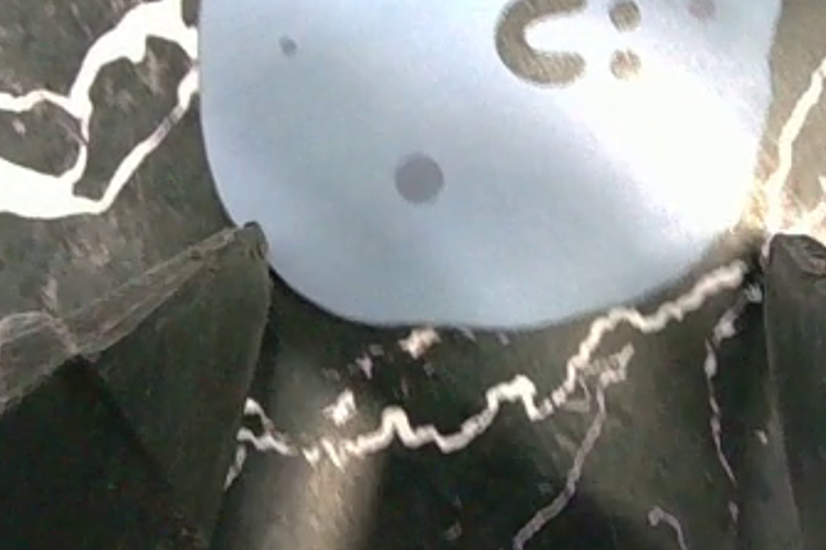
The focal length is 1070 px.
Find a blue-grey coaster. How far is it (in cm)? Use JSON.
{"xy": [494, 3], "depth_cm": 15.6}
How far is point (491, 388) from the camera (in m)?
0.153
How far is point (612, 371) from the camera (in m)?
0.154
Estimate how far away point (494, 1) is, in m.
0.156
